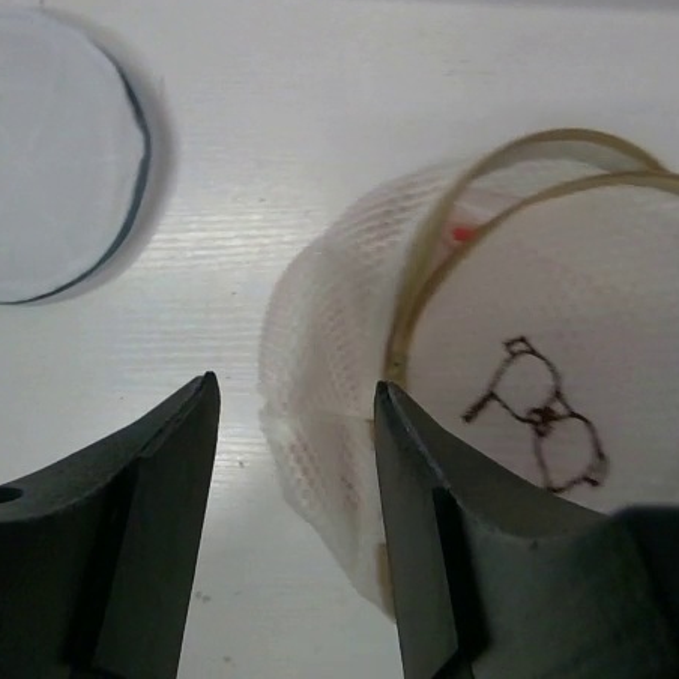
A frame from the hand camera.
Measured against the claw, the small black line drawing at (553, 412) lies right.
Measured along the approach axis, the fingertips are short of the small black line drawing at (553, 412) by 2.6 cm.
